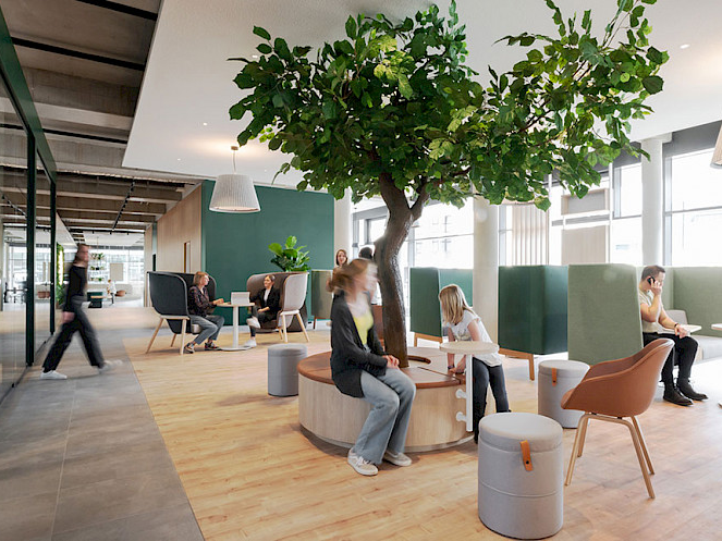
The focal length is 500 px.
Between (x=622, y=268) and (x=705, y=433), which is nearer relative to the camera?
(x=705, y=433)

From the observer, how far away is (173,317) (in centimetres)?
663

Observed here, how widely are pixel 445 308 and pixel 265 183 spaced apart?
8.28 meters

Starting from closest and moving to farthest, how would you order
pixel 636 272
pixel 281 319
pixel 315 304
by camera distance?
1. pixel 636 272
2. pixel 281 319
3. pixel 315 304

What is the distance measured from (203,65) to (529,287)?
150 inches

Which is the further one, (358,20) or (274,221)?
(274,221)

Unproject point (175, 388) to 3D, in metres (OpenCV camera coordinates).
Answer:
(-1.73, 1.10, 4.82)

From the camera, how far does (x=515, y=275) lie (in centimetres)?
528

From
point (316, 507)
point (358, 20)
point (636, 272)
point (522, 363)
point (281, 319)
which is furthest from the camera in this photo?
point (281, 319)

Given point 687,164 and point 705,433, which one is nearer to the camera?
point 705,433

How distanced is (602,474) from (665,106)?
14.6 ft

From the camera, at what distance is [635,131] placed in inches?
243

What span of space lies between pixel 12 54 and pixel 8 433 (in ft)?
9.94

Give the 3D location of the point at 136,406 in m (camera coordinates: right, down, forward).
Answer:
(-1.81, 1.11, 4.20)

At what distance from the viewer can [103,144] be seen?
31.1 ft

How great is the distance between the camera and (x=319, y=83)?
2.72m

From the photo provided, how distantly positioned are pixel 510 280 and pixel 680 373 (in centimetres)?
183

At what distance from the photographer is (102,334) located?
29.8 ft

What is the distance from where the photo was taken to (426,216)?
41.7 feet

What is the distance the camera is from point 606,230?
699 cm

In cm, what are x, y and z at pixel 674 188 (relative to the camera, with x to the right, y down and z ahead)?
(456, -119, 696)

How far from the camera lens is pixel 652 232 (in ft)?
22.5

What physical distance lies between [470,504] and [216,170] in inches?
324
